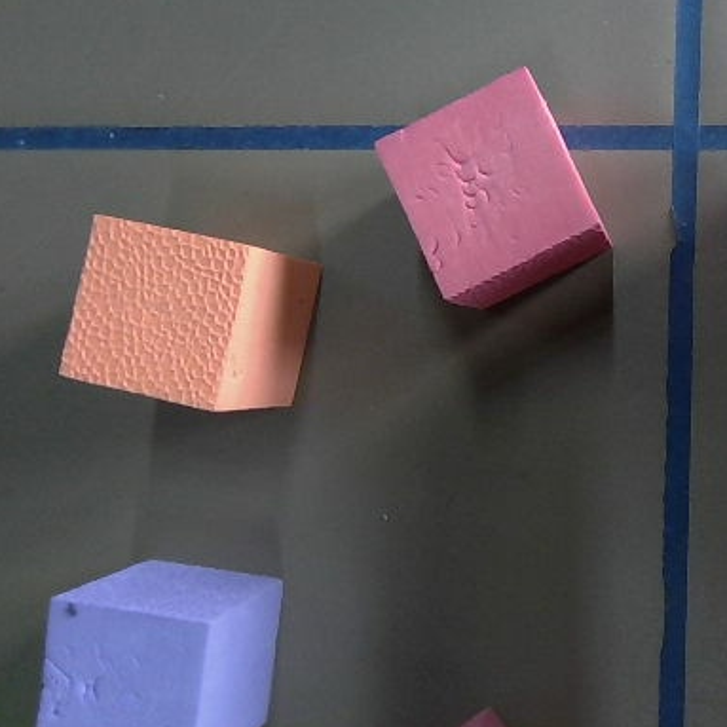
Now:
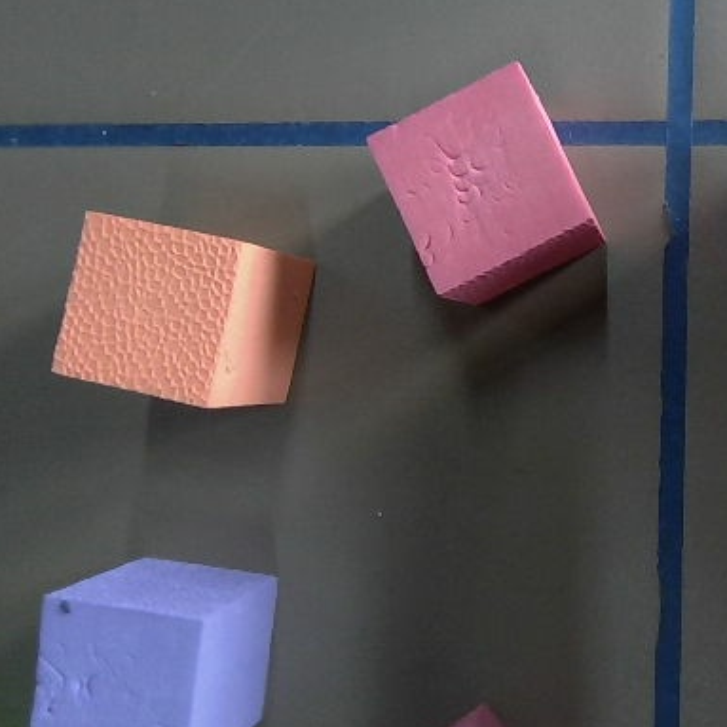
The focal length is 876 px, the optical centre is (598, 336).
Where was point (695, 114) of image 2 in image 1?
[702, 119]
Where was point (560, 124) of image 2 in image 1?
[566, 128]
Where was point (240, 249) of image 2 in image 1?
[247, 253]
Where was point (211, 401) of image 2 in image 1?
[218, 405]
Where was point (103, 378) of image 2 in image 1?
[110, 382]
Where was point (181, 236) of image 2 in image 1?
[188, 240]
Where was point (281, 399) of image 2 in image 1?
[288, 402]
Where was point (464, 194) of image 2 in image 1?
[471, 199]
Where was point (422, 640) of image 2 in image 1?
[427, 644]
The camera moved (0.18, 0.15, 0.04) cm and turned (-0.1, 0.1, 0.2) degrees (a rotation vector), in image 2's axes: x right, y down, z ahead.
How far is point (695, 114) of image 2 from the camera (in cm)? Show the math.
Match in image 1: (702, 119)
Lens distortion: small
Without the rotation = (702, 119) rotated by (0.1, -0.1, -0.2) degrees = (700, 117)
Disparity in x = 700 - 695 = 5 px, too small to triangulate
Depth by eye ≈ 35.6 cm
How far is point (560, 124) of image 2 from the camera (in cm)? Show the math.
Match in image 1: (566, 128)
Lens distortion: small
Without the rotation = (566, 128) rotated by (0.1, -0.1, -0.2) degrees = (564, 126)
Disparity in x = 564 - 560 = 4 px, too small to triangulate
Depth by eye ≈ 36.1 cm
